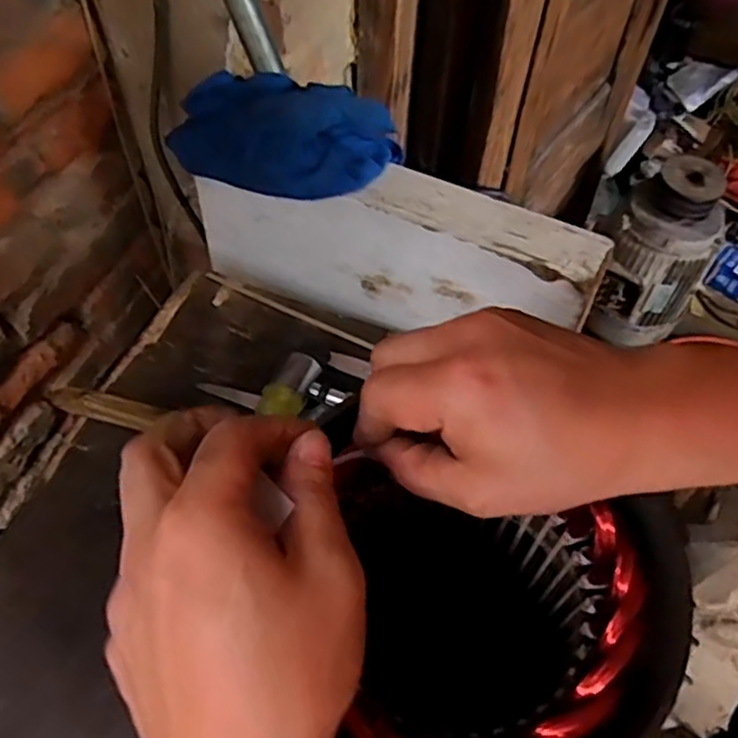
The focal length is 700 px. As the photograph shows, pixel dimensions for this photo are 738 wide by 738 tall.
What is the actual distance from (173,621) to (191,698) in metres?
0.020

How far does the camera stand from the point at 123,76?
655mm

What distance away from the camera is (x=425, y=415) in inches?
10.11

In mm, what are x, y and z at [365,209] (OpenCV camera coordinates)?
(-2, -123, 539)

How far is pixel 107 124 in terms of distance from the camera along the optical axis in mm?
662

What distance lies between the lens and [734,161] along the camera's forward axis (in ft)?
4.413

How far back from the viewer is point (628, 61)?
1.072m

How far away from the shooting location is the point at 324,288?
0.634 metres

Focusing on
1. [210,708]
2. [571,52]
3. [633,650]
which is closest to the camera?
[210,708]

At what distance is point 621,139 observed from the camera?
4.376ft

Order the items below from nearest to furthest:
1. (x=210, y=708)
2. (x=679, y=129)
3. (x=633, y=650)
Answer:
1. (x=210, y=708)
2. (x=633, y=650)
3. (x=679, y=129)

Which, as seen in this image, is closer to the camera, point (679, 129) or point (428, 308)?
point (428, 308)

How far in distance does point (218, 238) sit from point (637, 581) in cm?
46.3

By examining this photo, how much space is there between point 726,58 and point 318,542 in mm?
1414

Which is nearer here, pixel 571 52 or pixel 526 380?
pixel 526 380

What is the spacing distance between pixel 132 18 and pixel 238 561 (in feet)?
1.911

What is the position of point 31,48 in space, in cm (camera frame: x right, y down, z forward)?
(-27.1, -25.7, 56.0)

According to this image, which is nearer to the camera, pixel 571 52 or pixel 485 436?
pixel 485 436

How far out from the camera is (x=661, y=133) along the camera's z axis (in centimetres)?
132.8

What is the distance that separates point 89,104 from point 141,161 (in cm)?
10.1

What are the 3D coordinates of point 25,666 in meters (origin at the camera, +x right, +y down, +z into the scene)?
(-0.215, 0.186, 0.438)

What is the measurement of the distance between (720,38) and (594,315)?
0.544 meters

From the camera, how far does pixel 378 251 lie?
570 mm
